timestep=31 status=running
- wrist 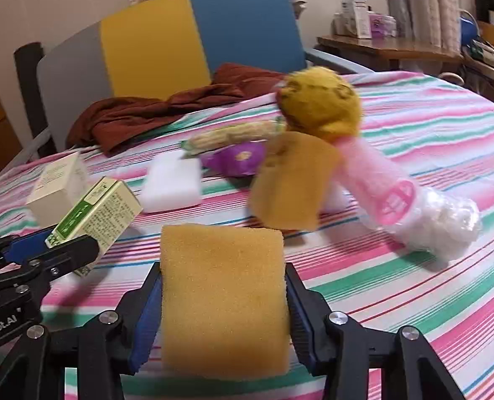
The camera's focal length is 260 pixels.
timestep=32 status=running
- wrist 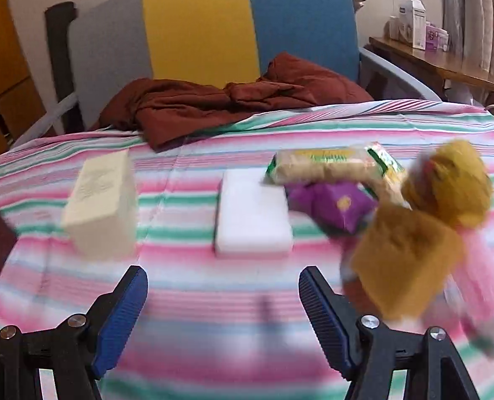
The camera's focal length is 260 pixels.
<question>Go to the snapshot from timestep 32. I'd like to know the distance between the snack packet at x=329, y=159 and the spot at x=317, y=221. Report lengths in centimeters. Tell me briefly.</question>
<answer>About 5.5 cm, straight-line.</answer>
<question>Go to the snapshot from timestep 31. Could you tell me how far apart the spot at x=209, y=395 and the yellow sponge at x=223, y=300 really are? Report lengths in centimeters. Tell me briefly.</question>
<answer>Estimated: 6.0 cm.</answer>
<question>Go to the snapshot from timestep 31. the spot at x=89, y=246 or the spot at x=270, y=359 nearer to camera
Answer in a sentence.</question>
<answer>The nearer one is the spot at x=270, y=359.</answer>
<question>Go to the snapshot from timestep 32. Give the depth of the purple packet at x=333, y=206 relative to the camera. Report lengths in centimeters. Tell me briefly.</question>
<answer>Around 20.0 cm.</answer>
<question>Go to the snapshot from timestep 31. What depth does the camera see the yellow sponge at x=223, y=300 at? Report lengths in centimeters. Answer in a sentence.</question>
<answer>I'd say 9.5 cm.</answer>
